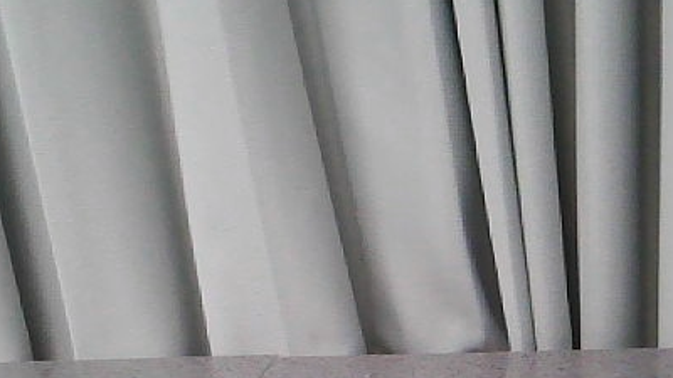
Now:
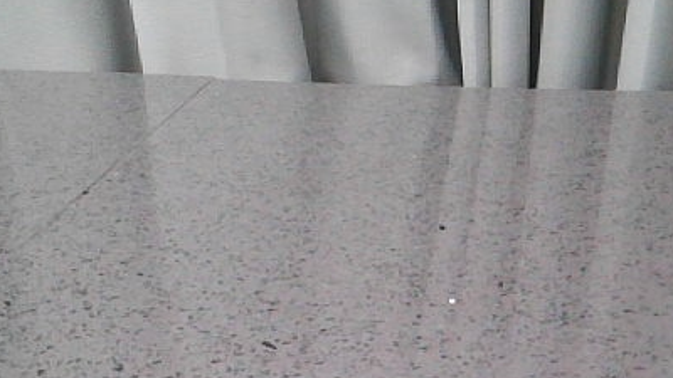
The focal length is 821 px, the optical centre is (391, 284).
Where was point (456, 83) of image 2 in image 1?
[503, 342]
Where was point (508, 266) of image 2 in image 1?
out of view
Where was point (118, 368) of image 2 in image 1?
out of view
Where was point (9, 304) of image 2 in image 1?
out of view
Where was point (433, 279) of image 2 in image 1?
out of view
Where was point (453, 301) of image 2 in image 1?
out of view
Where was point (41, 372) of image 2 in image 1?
out of view
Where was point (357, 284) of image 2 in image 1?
out of view
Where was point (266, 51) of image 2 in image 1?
[324, 328]
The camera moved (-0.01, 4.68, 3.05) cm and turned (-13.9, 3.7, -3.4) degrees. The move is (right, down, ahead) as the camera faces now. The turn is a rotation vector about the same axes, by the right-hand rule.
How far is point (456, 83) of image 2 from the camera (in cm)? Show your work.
Same point in image 1: (503, 342)
Lens distortion: small
Without the rotation = (503, 342) rotated by (13.9, -3.7, 3.4) degrees = (452, 147)
Disparity in y = 147 - 83 = 64 px
Pixels from centre = 147 - 284 = -137 px
Depth = (focal length × move down - pixels from centre × move ahead) / disparity = (821 × 4.68 - (-137) × 3.05) / 64 = (3842.28 - (-417.85)) / 64 = 4260.13 / 64 = 66.6 cm
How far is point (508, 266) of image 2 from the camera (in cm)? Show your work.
Same point in image 1: out of view, so can't triangulate
Depth by eye ≈ 34.9 cm
